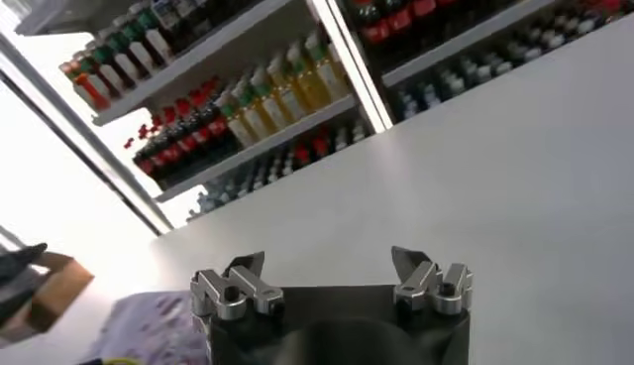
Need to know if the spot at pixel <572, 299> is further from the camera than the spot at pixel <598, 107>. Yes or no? no
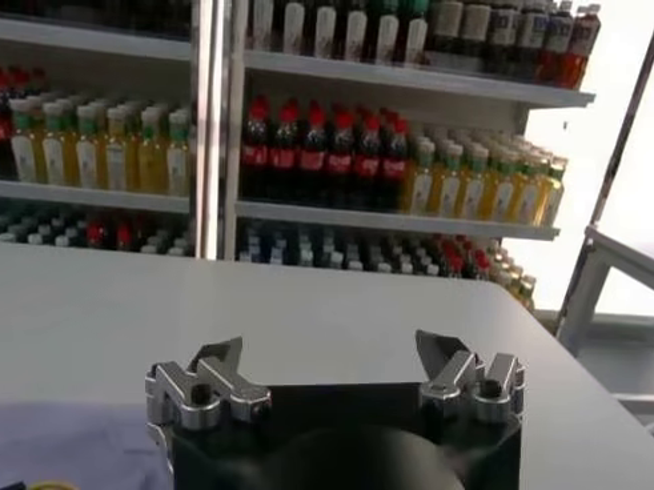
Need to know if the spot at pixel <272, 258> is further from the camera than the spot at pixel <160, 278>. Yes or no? yes
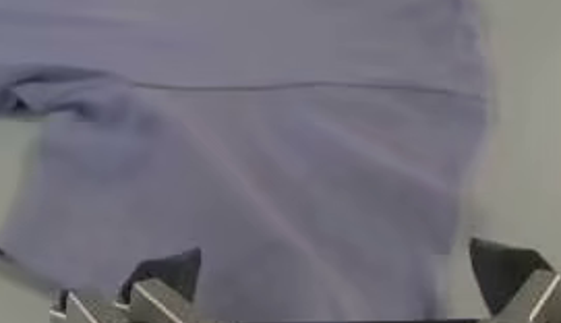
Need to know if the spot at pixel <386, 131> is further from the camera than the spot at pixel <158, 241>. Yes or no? yes
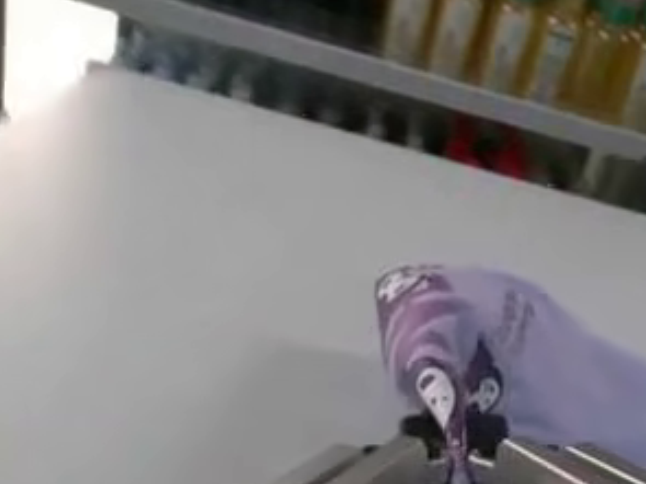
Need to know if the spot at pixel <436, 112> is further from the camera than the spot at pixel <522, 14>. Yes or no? yes
